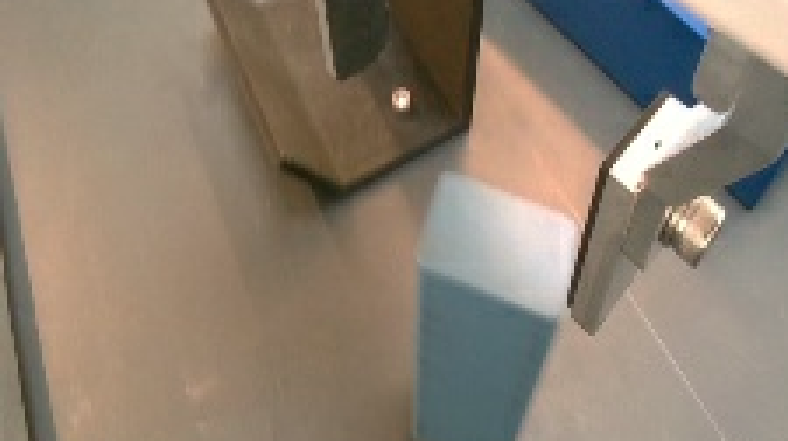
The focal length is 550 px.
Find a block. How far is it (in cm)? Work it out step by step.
Position in the image: (492, 267)
Edge pixels: (422, 305), (547, 353)
Apparent size = sqrt((547 - 422)**2 + (353 - 305)**2) = 134 px
Actual size ~ 3.6 cm
Distance = focal length * actual size / apparent size = 550 * 3.6 / 134 = 14.8 cm
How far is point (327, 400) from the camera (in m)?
0.23
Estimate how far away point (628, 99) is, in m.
0.32
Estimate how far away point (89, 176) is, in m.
0.28
